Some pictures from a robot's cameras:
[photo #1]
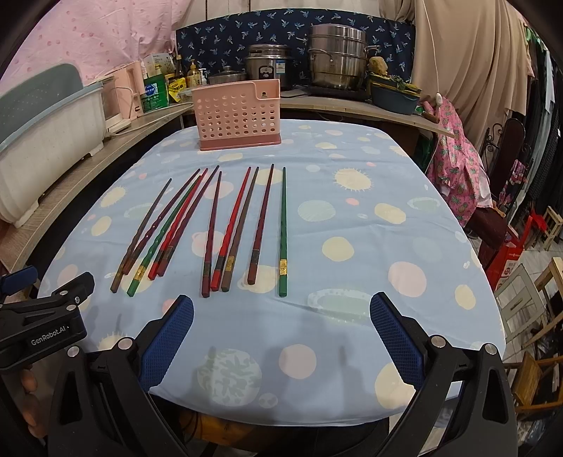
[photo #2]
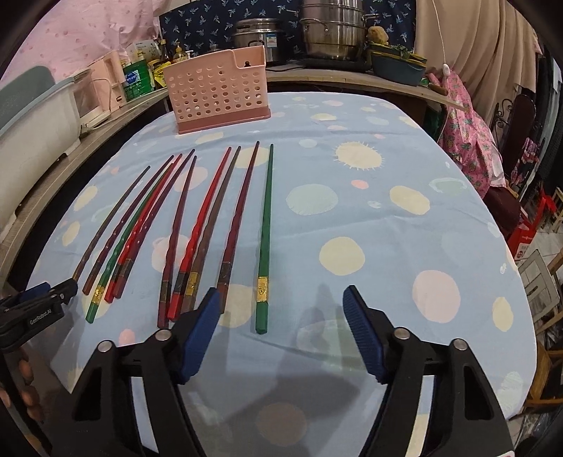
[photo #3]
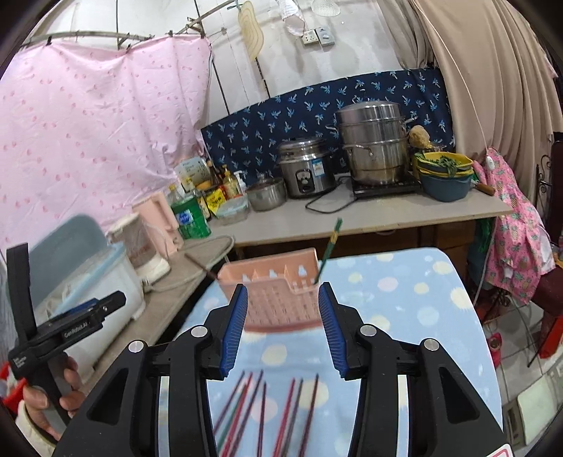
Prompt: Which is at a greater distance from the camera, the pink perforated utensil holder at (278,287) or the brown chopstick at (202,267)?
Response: the brown chopstick

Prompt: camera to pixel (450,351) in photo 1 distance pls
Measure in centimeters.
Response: approximately 5.4cm

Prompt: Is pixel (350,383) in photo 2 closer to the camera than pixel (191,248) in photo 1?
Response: yes

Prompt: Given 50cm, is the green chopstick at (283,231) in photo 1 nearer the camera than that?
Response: yes

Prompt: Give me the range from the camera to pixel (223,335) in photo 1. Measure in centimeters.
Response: approximately 16.8cm

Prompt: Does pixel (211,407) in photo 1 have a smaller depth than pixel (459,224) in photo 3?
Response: yes

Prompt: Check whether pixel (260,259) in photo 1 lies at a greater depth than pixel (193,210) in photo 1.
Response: no

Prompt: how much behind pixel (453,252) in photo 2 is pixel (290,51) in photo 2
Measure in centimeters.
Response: approximately 73.5cm

